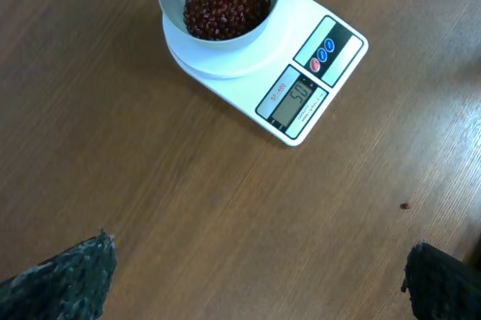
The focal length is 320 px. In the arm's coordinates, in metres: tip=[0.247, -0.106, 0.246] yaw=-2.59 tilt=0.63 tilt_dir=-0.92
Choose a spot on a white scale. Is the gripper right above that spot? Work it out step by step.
White scale: at (279, 77)
Where the gripper would land: (280, 216)
Error right in the picture ≈ -0.002 m
Error up in the picture ≈ 0.153 m
Picture right, in the arm's axes = (cos(yaw), sin(yaw)) = (cos(-2.59), sin(-2.59)) = (-0.852, -0.524)
Picture up, in the arm's axes = (-sin(yaw), cos(yaw)) = (0.524, -0.852)
Move = error right · picture right + error up · picture up = -0.002 · (-0.852, -0.524) + 0.153 · (0.524, -0.852) = (0.082, -0.129) m
New position = tip + move = (0.247, -0.106) + (0.082, -0.129) = (0.329, -0.235) m
Length of the move = √(0.082² + (-0.129)²) = 0.153 m
Lined up (within 0.02 m)? 0.153 ≥ 0.02, so no
